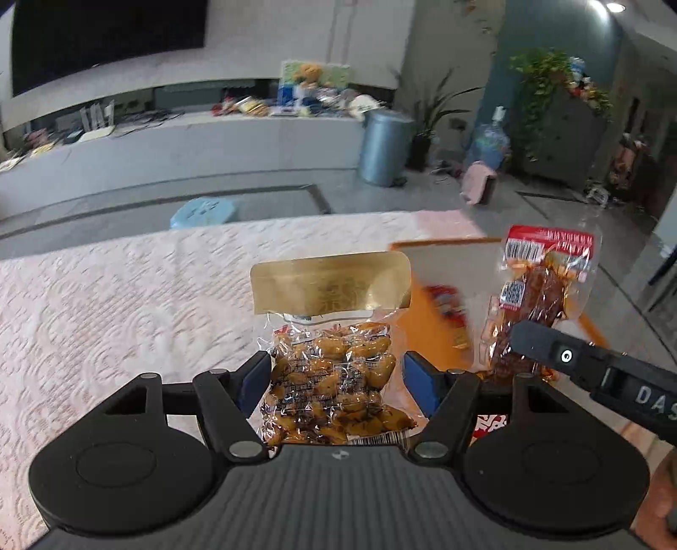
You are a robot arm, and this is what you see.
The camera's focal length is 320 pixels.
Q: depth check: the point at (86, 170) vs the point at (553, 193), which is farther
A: the point at (553, 193)
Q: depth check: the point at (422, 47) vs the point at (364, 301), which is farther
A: the point at (422, 47)
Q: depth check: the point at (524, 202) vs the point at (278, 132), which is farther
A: the point at (524, 202)
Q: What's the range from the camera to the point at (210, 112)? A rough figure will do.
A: 1.4 metres
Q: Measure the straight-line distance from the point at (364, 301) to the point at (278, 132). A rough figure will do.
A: 1.6 metres
